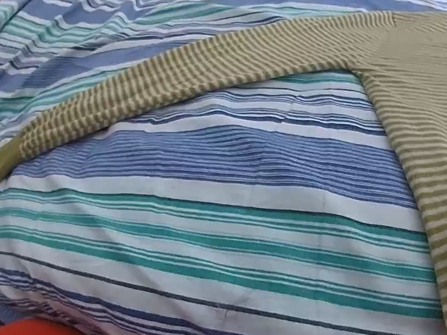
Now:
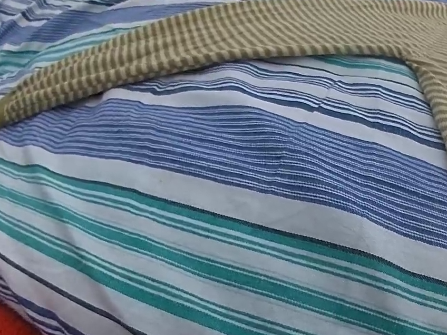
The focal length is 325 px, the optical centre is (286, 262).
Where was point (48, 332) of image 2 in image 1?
[95, 315]
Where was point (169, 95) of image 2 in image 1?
[166, 123]
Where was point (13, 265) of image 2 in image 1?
[59, 269]
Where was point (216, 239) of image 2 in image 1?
[222, 221]
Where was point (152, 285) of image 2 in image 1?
[178, 259]
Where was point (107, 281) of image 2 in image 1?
[143, 262]
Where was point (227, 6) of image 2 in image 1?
[200, 43]
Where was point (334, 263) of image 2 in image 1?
[309, 224]
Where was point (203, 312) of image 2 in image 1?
[218, 272]
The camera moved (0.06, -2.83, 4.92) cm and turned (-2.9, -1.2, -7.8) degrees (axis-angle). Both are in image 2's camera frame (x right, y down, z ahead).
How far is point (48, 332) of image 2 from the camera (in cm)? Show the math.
Same point in image 1: (95, 315)
Lens distortion: too large to triangulate
Depth by eye ~ 13.2 cm
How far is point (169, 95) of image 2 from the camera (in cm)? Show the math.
Same point in image 1: (166, 123)
Lens distortion: too large to triangulate
Depth by eye ~ 17.9 cm
